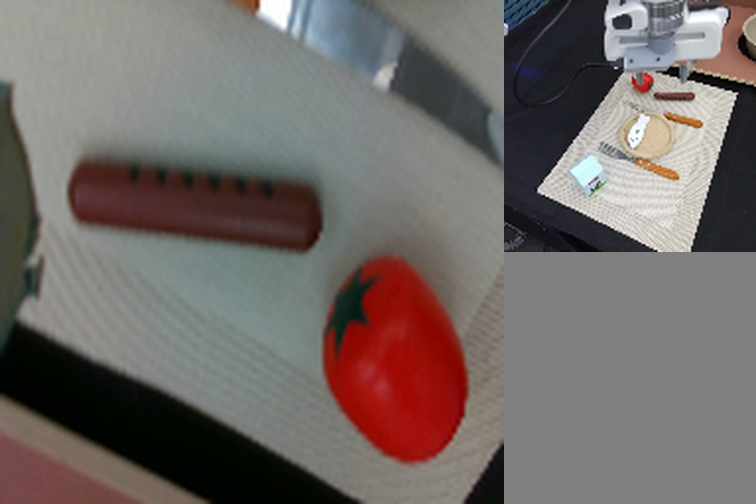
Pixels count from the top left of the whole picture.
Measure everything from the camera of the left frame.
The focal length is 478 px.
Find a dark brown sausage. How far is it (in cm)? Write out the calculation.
Position in the image: (195, 203)
Endpoints: (69, 187), (322, 221)
Apparent span = √((322 − 69)² + (221 − 187)²) = 255 px
Actual span ≈ 10.1 cm
Distance from the camera = focal length × actual span ÷ apparent span = 478 × 10.1 ÷ 255 = 18.9 cm
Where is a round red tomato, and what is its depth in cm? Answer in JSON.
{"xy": [399, 360], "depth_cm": 17.6}
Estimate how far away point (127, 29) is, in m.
0.184
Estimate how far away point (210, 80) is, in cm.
18.8
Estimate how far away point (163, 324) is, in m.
0.219
